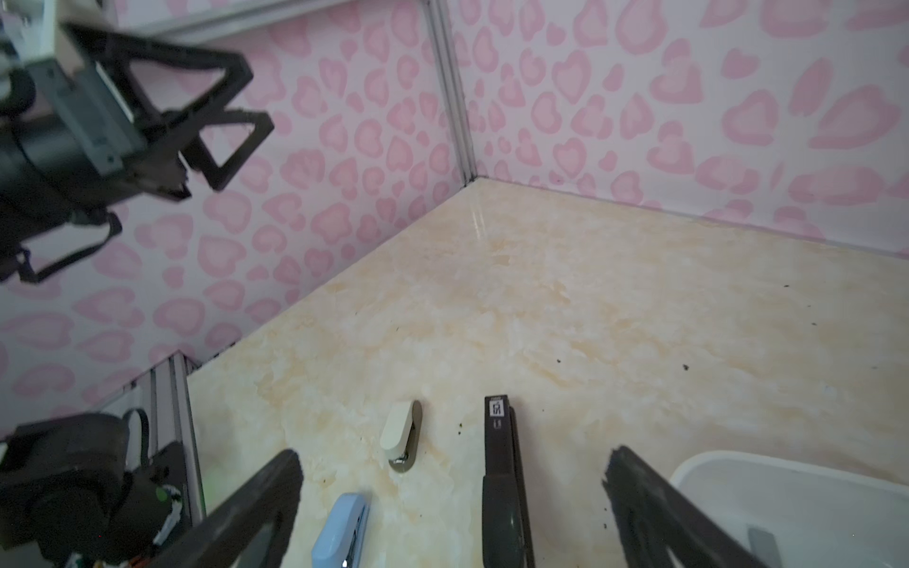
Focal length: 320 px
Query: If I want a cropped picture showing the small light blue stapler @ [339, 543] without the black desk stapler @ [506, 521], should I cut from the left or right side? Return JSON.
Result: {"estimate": "right"}
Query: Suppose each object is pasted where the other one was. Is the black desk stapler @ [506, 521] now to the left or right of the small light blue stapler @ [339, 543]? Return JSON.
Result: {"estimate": "left"}
